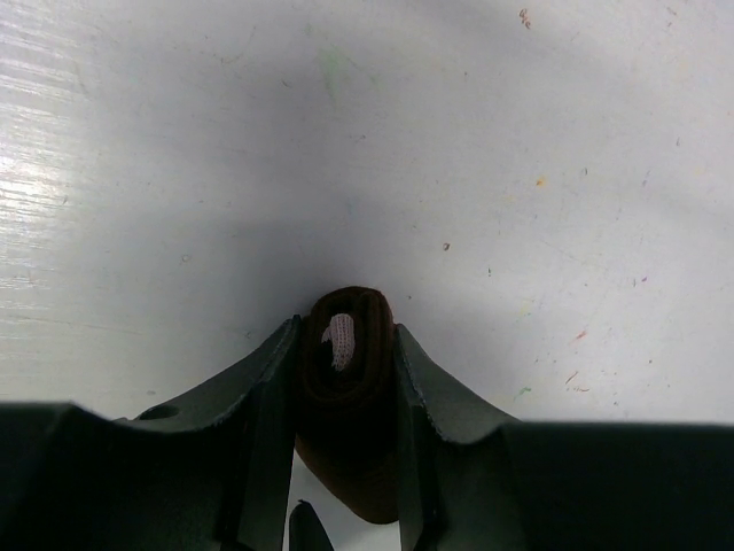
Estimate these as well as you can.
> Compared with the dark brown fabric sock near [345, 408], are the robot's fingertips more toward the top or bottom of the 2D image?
top
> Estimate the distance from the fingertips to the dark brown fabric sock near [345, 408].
2.9 centimeters
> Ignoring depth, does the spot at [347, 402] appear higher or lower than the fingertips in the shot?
lower
